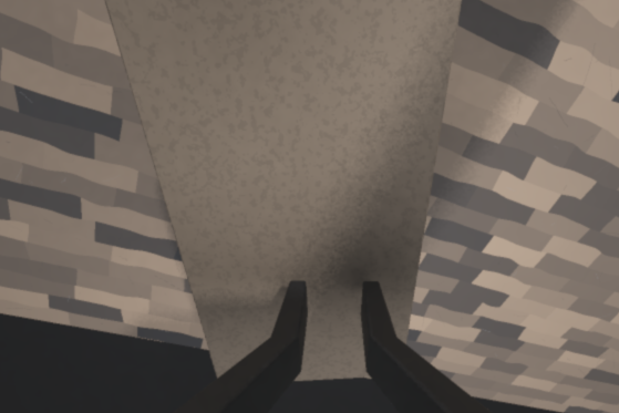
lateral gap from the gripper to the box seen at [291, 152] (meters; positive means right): -0.012
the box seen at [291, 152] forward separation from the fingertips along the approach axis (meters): 0.010
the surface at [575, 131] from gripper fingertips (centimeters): 17.2
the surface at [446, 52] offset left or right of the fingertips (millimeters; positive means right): 29
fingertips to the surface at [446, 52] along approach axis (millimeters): 12
